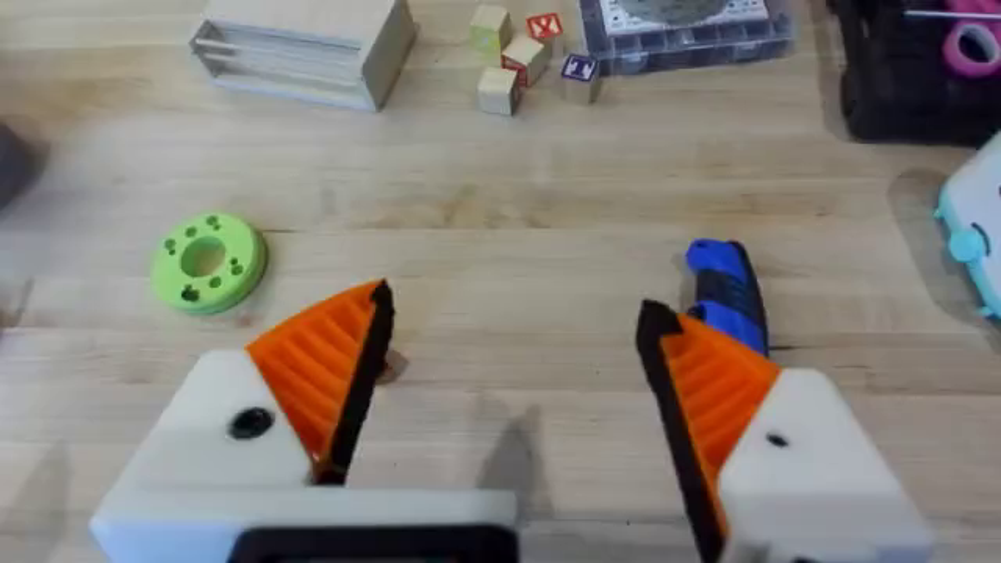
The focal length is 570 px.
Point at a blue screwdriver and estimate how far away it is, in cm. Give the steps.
Pixel: (723, 290)
Edge pixels: (693, 298), (760, 296)
Size in the image = √((760 − 693)² + (298 − 296)²) = 67 px
Actual size ≈ 4.5 cm
Depth = focal length × actual size ÷ size in the image = 570 × 4.5 ÷ 67 = 38.3 cm
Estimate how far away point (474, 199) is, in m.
0.496
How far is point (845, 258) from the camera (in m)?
0.447
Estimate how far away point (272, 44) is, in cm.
54.7
